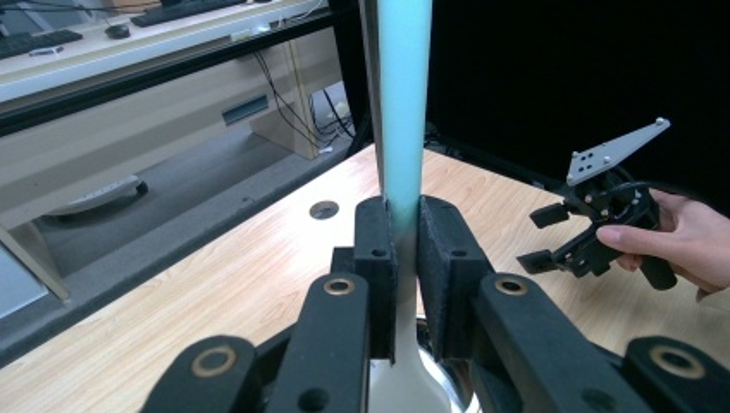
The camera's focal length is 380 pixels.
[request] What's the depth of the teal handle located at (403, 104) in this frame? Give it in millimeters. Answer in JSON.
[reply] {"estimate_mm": 83}
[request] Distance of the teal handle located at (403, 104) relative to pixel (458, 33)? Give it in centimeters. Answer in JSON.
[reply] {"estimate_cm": 109.7}
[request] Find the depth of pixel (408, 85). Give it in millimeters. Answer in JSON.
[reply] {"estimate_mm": 81}
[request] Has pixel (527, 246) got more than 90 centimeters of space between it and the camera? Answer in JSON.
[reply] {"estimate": false}
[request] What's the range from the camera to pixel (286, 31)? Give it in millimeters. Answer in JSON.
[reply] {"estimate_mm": 1216}
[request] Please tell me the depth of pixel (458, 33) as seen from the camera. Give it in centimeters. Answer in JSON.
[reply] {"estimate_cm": 104.4}
